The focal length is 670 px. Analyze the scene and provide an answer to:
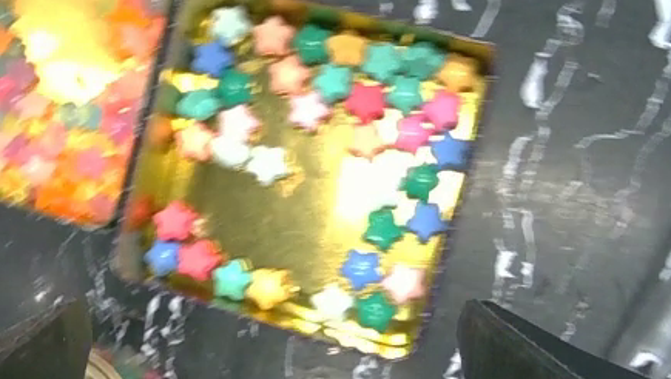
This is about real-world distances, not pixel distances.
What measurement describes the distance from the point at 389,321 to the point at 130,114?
19.9cm

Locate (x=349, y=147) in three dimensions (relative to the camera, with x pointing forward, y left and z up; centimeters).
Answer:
(38.4, -0.7, 2.4)

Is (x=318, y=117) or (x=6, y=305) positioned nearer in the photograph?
(x=318, y=117)

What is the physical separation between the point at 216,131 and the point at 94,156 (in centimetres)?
7.9

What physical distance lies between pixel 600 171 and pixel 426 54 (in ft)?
0.378

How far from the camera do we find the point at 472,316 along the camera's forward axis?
0.464 feet

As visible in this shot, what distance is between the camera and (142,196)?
377 mm

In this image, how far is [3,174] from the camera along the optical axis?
1.337ft

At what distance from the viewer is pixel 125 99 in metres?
0.407

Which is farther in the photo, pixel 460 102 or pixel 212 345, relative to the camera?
pixel 212 345

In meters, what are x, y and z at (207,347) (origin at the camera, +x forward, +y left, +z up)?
(0.401, 0.079, -0.097)

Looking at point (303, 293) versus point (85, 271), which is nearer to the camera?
point (303, 293)

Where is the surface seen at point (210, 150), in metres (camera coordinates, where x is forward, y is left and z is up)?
(0.393, 0.074, 0.023)

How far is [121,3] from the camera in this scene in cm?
41.3

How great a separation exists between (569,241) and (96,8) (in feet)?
1.040

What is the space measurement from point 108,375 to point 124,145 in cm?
13.9

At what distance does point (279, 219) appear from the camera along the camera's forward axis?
0.397 m

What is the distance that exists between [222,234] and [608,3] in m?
0.254

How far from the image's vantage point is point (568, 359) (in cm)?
10.4

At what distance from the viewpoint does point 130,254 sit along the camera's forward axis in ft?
1.231

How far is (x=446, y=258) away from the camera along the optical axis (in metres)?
0.386
